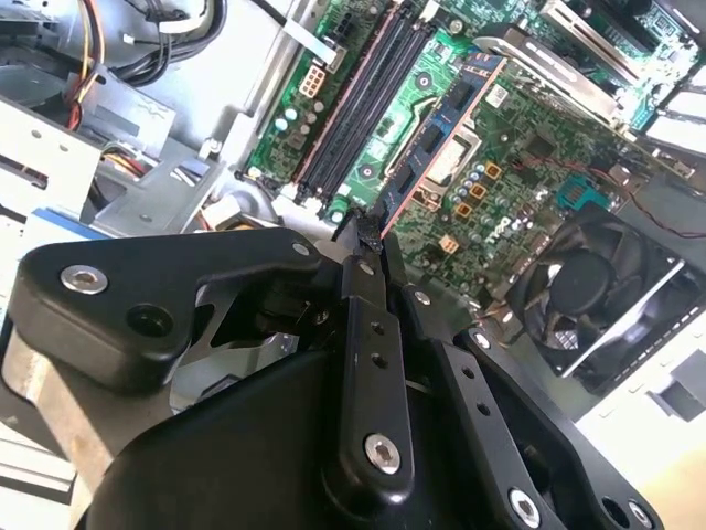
Input: distance from point (392, 22) to point (220, 440)?
A: 5.8 inches
B: 22.0 inches
C: 11.3 inches
D: 3.0 inches
Output: C: 11.3 inches
Input: For my depth test, please say which of point (392, 22) and point (429, 398) is the farther object.
A: point (429, 398)
B: point (392, 22)
Output: B: point (392, 22)
Input: How far is point (104, 131) from me, looking through this camera?
A: 48.7 inches
B: 10.6 inches
C: 22.7 inches
Output: B: 10.6 inches
Input: I need to know if point (308, 311) is closer than 7 inches to the camera.
A: No
B: Yes
Output: B: Yes
Input: Is point (556, 466) in excess of 4.4 inches from the lens?
A: No
B: Yes
Output: A: No
